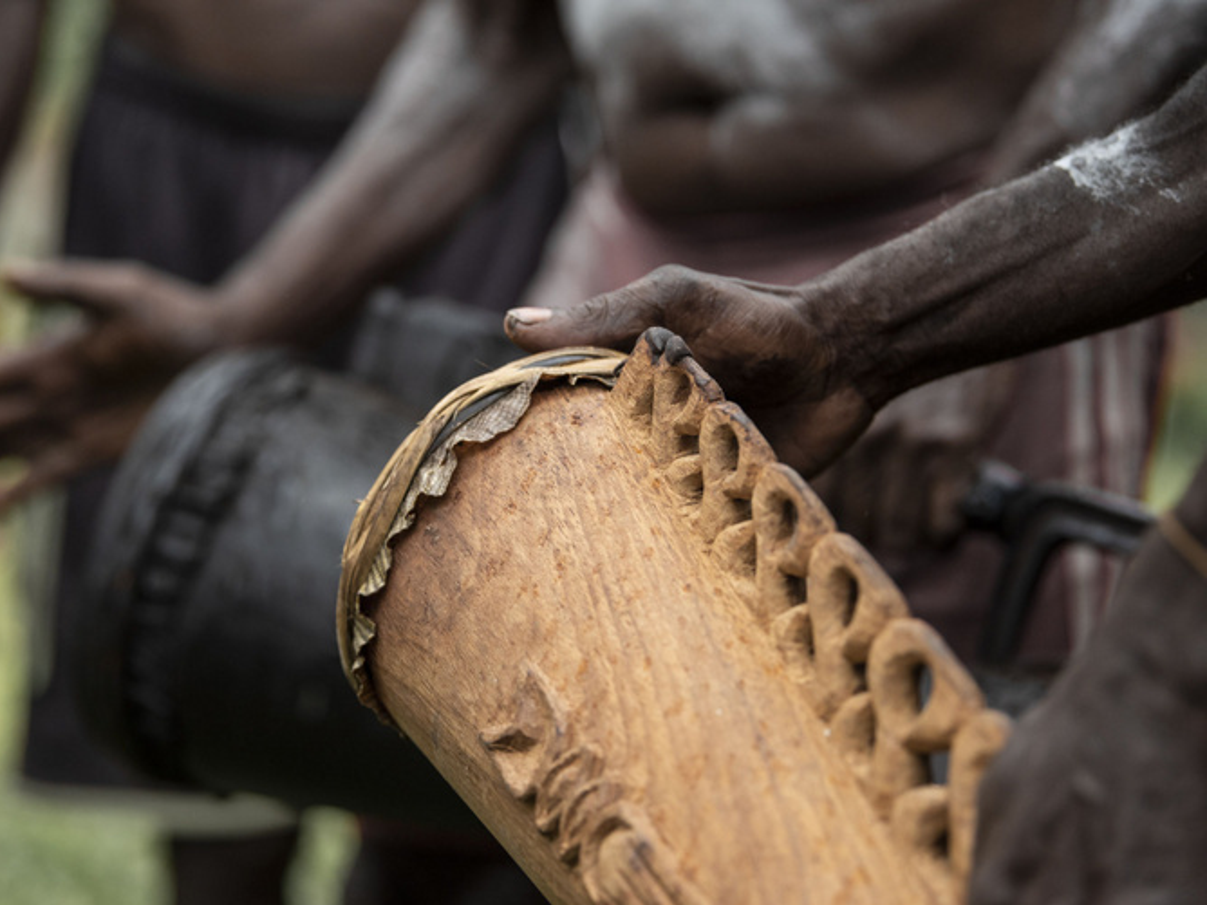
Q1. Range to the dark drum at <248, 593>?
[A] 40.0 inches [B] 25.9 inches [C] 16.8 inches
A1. [A] 40.0 inches

